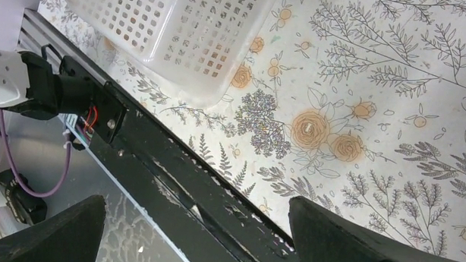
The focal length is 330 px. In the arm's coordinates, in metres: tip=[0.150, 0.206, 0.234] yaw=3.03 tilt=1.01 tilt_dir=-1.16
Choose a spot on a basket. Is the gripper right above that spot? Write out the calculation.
Basket: pixel (182, 20)
Going straight down, the gripper lands at: (339, 168)
Error right in the picture ~ -0.130 m
Error up in the picture ~ 0.151 m
Picture right, in the arm's axes = (cos(yaw), sin(yaw)) = (cos(3.03), sin(3.03)) = (-0.994, 0.111)
Picture up, in the arm's axes = (-sin(yaw), cos(yaw)) = (-0.111, -0.994)
Move = error right * picture right + error up * picture up = -0.130 * (-0.994, 0.111) + 0.151 * (-0.111, -0.994) = (0.112, -0.165) m
Goal = tip + move = (0.150, 0.206) + (0.112, -0.165) = (0.262, 0.041) m
Distance to move = sqrt(0.112**2 + (-0.165)**2) = 0.199 m
Lined up (within 0.02 m)? 0.199 >= 0.02, so no
